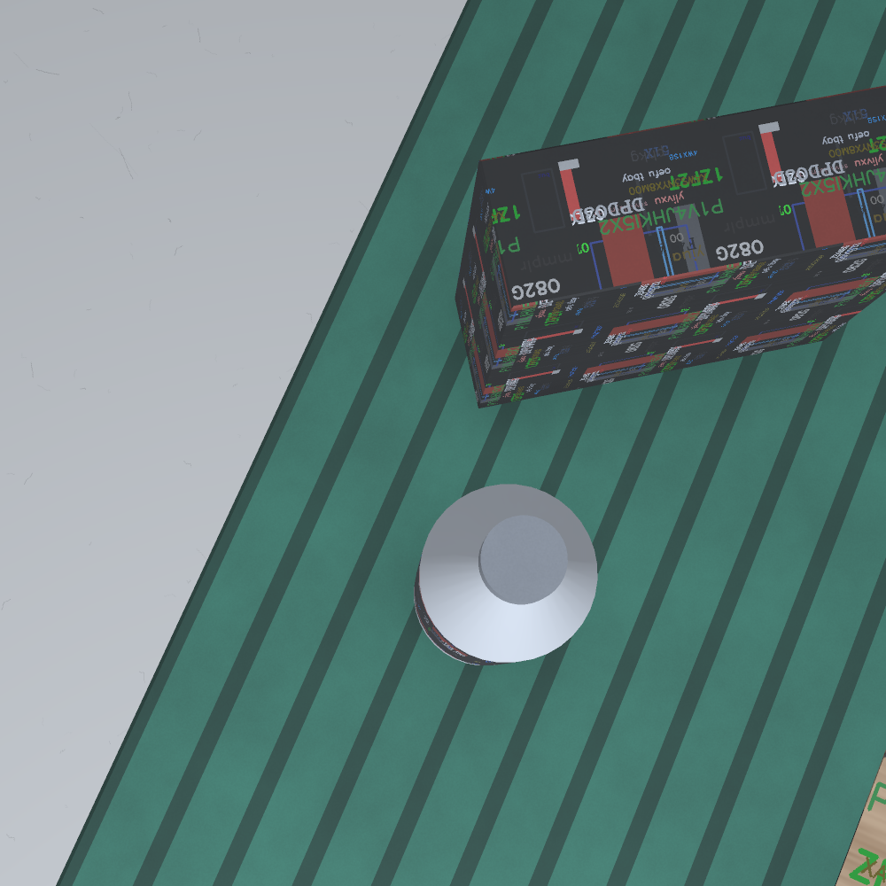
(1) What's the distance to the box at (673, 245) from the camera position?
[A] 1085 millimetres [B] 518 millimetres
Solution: B
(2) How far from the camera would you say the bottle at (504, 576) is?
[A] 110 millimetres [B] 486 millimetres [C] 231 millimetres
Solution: B
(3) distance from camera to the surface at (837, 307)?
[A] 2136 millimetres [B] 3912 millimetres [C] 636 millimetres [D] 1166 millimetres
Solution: C
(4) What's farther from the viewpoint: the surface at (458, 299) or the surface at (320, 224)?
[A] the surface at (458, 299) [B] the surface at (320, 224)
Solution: B
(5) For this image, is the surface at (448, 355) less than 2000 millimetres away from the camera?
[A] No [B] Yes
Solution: B
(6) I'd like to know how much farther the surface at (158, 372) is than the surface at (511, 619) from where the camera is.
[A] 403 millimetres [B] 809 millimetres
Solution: B
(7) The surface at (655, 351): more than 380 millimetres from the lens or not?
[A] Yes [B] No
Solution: A
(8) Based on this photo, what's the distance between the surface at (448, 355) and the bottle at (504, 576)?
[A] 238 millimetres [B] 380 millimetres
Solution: A
